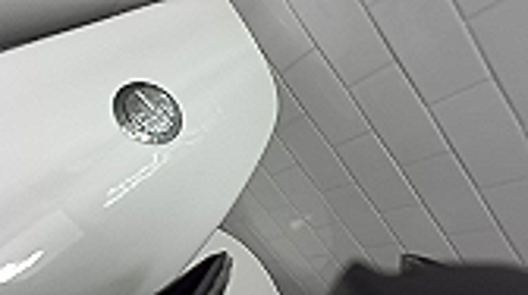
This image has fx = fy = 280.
the flush button - width: 5.4 centimeters
